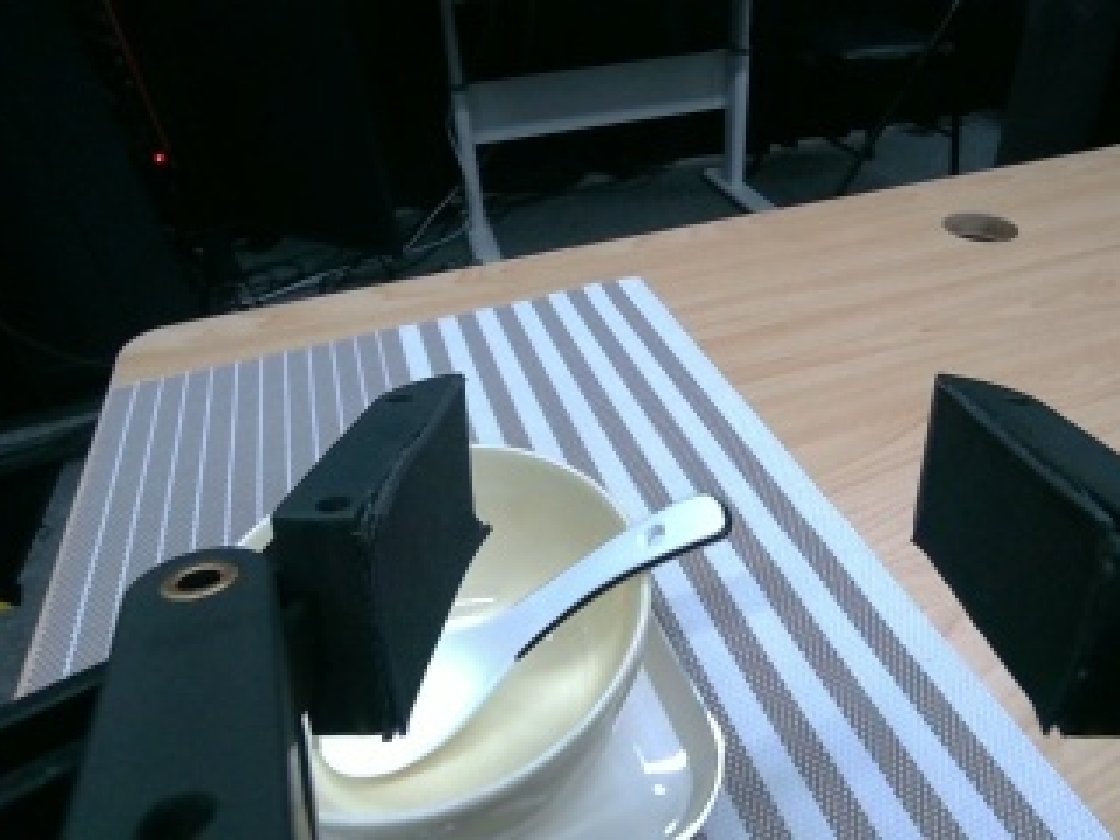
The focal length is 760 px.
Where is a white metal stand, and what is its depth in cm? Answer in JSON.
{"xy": [596, 96], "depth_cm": 196.2}
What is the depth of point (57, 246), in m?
1.32
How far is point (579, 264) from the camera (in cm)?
49.9
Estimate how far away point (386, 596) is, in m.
0.07
